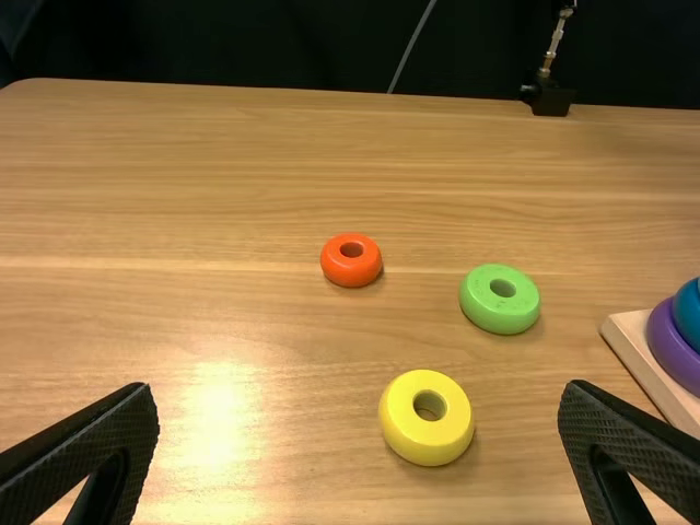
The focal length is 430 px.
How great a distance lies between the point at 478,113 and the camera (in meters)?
0.550

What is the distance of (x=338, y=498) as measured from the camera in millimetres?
197

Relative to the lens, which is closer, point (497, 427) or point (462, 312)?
point (497, 427)

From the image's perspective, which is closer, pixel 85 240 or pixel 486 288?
pixel 486 288

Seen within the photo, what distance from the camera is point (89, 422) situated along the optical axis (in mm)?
68

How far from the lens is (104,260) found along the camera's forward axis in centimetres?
30.5

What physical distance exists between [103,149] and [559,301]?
437 millimetres

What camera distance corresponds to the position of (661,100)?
0.686 metres

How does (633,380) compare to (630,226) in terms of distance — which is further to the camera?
(630,226)

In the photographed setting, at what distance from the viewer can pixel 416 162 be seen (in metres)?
0.441

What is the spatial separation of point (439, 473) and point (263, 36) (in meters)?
0.650

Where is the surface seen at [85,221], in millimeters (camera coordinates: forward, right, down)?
(337, -213, -31)

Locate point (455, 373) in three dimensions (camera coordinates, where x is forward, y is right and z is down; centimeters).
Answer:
(25.3, 6.0, 6.7)

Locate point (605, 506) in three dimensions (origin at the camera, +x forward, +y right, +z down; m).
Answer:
(0.068, 0.040, 0.040)

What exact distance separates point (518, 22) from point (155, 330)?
0.645 m

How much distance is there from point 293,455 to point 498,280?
17.1cm

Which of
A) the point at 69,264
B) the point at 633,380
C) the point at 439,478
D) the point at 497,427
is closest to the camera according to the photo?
the point at 439,478

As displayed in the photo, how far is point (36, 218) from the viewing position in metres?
0.337

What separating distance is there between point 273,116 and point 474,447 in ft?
1.384

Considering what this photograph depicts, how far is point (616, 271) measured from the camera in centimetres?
33.1

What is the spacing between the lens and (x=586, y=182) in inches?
17.08

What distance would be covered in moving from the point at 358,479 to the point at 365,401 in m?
0.042

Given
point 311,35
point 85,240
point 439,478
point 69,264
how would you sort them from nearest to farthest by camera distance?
1. point 439,478
2. point 69,264
3. point 85,240
4. point 311,35
